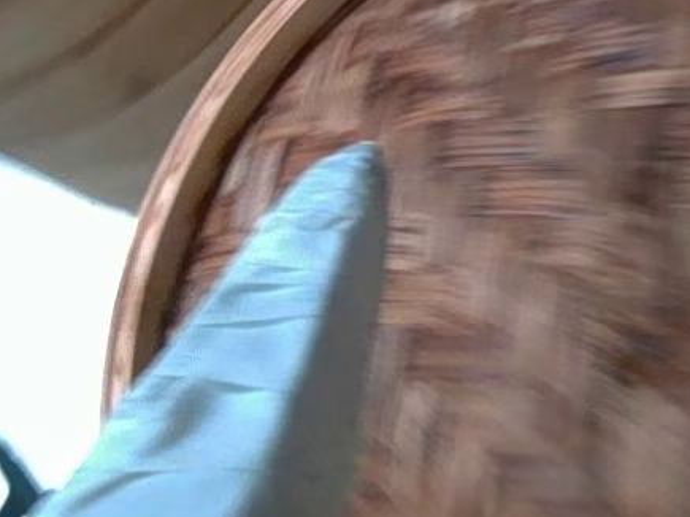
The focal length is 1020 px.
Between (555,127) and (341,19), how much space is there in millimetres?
74

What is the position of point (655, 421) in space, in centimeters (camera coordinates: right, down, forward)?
(6.4, 3.5, 20.8)

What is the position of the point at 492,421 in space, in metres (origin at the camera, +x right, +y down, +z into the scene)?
(0.033, 0.036, 0.229)

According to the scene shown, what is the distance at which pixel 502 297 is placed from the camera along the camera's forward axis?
0.235m

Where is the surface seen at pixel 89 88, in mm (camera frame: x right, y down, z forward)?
(-84, -59, 378)

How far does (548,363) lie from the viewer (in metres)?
0.225

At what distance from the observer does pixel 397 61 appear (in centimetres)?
26.9

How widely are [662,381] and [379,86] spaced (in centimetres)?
10.9

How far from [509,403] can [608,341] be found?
0.086ft

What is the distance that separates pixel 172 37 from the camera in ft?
1.209

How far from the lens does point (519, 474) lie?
222mm

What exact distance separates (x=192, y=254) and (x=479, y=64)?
3.60 inches

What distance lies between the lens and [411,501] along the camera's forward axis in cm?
23.4

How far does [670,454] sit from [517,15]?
11.5 cm

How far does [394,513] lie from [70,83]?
0.208 meters

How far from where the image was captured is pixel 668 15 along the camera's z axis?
0.754ft

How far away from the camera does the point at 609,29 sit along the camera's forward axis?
237 millimetres

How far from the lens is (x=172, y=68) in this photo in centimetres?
37.8
